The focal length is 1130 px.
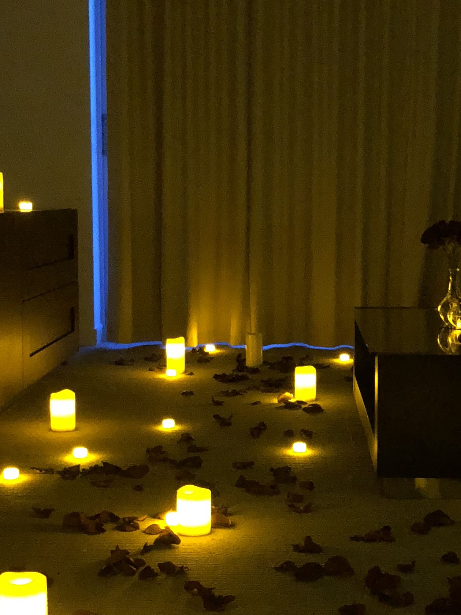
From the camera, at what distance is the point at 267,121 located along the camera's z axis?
551 cm

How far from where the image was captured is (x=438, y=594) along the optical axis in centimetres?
218

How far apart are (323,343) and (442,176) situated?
100cm

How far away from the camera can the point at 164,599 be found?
2146 mm

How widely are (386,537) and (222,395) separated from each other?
186cm

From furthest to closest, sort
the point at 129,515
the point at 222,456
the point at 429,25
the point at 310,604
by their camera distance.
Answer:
the point at 429,25 > the point at 222,456 > the point at 129,515 > the point at 310,604

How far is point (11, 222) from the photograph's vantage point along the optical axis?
3785mm

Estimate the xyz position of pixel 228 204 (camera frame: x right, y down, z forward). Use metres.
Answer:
(-0.01, -0.50, 5.55)

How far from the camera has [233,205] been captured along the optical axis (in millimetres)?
5556

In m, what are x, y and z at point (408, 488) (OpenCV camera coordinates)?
(0.45, 0.46, 2.84)

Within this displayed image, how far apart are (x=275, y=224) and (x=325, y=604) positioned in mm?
3555

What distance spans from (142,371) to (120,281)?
2.83ft

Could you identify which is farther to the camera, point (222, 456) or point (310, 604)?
point (222, 456)

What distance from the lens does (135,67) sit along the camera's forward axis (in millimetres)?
5504

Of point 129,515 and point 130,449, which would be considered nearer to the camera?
point 129,515

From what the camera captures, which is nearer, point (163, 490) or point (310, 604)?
point (310, 604)

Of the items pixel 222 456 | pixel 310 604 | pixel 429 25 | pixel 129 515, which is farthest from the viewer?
pixel 429 25

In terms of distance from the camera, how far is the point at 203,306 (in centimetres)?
560

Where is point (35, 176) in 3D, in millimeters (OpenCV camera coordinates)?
(-941, -629, 5576)

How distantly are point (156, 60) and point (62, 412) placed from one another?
2407 millimetres

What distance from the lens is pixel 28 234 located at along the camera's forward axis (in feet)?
13.2

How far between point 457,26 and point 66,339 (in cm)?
239

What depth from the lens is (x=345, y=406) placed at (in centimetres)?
402
